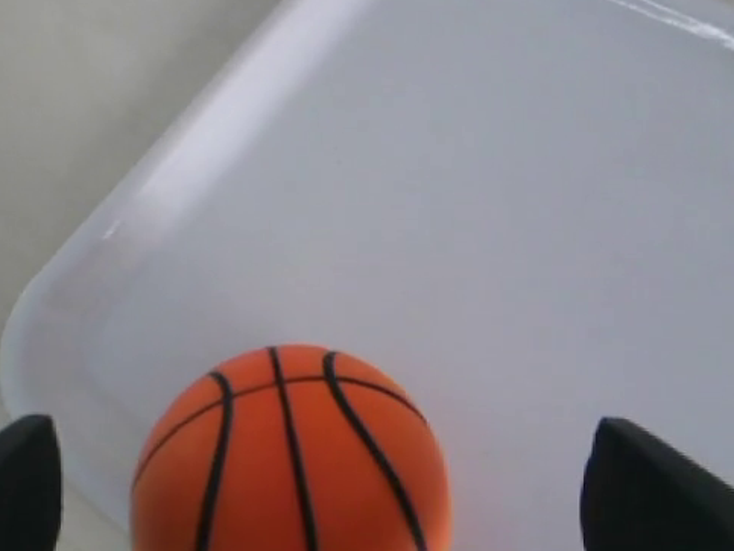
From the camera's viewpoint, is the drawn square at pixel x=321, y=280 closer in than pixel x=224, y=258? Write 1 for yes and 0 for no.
I can't find the drawn square in this picture.
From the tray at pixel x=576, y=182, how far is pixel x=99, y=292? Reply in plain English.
The Euclidean distance from the tray at pixel x=576, y=182 to pixel x=99, y=292 measures 0.126 m.
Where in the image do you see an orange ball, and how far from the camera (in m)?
x=291, y=504, 0.115 m
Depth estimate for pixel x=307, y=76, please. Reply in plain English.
Pixel x=307, y=76 lies at roughly 0.215 m from the camera.
